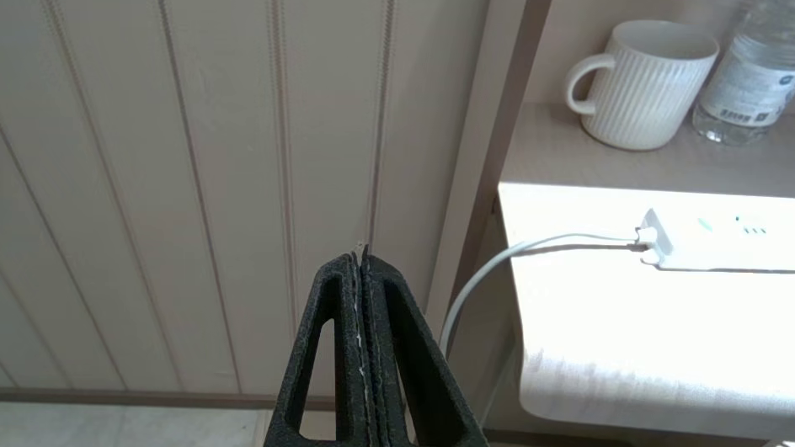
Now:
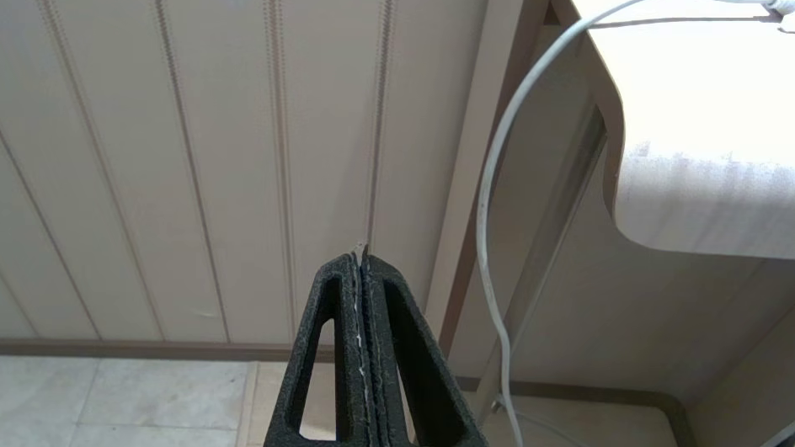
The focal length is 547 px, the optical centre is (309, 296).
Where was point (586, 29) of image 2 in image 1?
[509, 254]
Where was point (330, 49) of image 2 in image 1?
[330, 182]
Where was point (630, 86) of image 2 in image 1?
[532, 313]
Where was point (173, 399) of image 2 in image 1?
[192, 445]
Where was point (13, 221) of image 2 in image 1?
[58, 301]
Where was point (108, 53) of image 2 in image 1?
[146, 182]
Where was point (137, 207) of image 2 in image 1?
[165, 291]
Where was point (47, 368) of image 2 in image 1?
[80, 415]
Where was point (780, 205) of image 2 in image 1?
[626, 402]
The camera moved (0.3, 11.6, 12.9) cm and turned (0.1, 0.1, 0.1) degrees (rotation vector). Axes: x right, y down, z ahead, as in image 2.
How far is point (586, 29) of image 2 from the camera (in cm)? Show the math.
Same point in image 1: (509, 254)
Lens distortion: small
Corrected for the turn = (509, 254) rotated by (-0.1, -0.1, -0.1) degrees = (508, 255)
Disparity in y = 255 - 29 = 226 px
Pixels from centre = 255 - 296 = -41 px
Depth = (focal length · move down - pixels from centre · move ahead) / disparity = (547 · 11.6 - (-41) · 12.9) / 226 = (6345.2 - (-528.9)) / 226 = 6874.1 / 226 = 30.4 cm
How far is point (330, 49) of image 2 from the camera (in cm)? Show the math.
Same point in image 1: (330, 182)
Lens distortion: small
Corrected for the turn = (330, 182) rotated by (-0.1, -0.1, -0.1) degrees = (329, 183)
Disparity in y = 183 - 49 = 134 px
Pixels from centre = 183 - 296 = -113 px
Depth = (focal length · move down - pixels from centre · move ahead) / disparity = (547 · 11.6 - (-113) · 12.9) / 134 = (6345.2 - (-1457.7)) / 134 = 7802.9 / 134 = 58.2 cm
